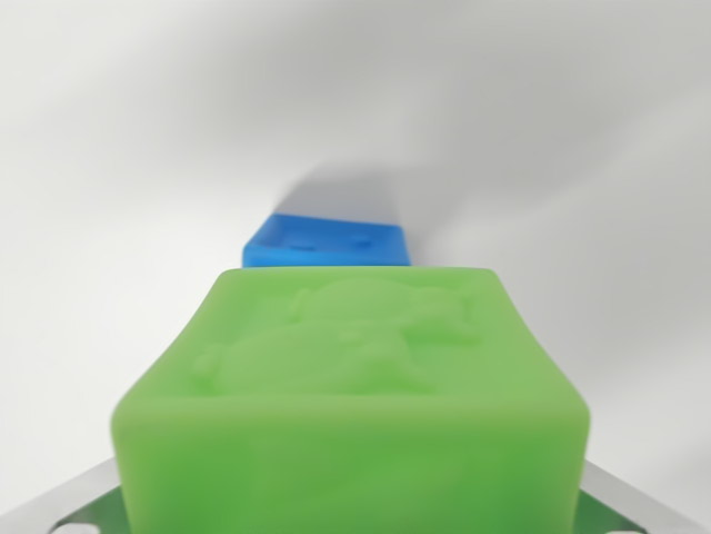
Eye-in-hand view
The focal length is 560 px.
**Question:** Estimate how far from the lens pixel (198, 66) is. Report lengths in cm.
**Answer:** 21.0 centimeters.

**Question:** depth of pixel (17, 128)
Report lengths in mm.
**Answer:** 217 millimeters.

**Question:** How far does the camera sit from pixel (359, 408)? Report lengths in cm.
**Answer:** 6.6 centimeters.

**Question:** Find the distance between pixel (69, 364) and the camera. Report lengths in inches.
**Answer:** 9.7 inches.

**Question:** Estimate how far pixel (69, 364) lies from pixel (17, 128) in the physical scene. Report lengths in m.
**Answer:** 0.100 meters.

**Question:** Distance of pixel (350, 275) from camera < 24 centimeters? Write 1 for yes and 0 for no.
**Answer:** 1

